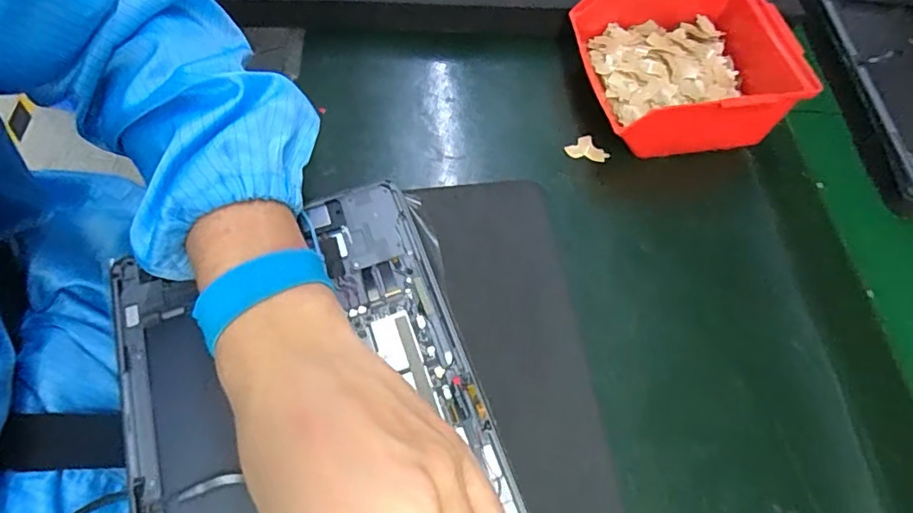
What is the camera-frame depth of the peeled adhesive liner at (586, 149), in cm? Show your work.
Opposite edges: (564, 147), (609, 154)
Physical span across the view ≈ 3.4 cm
Apparent span = √((609 − 564)² + (154 − 147)²) = 46 px
Focal length ≈ 530 px
Distance = focal length × physical span / apparent span = 530 × 3.4 / 46 = 39.2 cm
